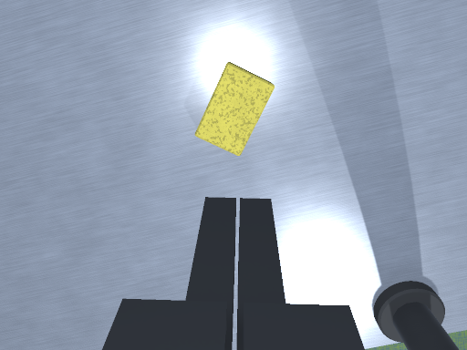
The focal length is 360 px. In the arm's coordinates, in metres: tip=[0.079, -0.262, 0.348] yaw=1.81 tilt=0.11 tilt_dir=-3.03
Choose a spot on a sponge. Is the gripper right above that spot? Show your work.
Sponge: pixel (234, 108)
Spot straight below the gripper: (236, 103)
Error right in the picture ≈ -0.001 m
Error up in the picture ≈ -0.006 m
Picture right, in the arm's axes = (cos(yaw), sin(yaw)) = (cos(1.81), sin(1.81)) = (-0.237, 0.972)
Picture up, in the arm's axes = (-sin(yaw), cos(yaw)) = (-0.972, -0.237)
Move = error right × picture right + error up × picture up = -0.001 × (-0.237, 0.972) + (-0.006) × (-0.972, -0.237) = (0.006, 0.000) m
Goal = tip + move = (0.079, -0.262) + (0.006, 0.000) = (0.085, -0.262) m
Distance to move = √(0.006² + 0.000²) = 0.006 m
Lined up (within 0.02 m)? 0.006 < 0.02, so yes
